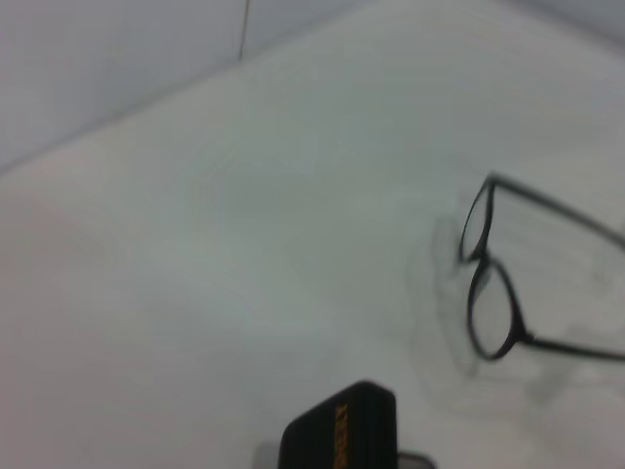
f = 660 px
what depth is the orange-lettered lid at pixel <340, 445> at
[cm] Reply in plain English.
The orange-lettered lid at pixel <340, 445> sits 28.6 centimeters from the camera.
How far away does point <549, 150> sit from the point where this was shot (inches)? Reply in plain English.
Measured from the camera, point <549, 150> is 23.9 inches away.
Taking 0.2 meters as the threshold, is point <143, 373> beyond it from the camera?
yes
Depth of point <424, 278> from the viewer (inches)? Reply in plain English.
The z-distance from the camera to point <424, 278> is 18.0 inches.
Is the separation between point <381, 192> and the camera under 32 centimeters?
no
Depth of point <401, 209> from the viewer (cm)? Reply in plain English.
Looking through the camera, point <401, 209> is about 50.5 centimeters away.
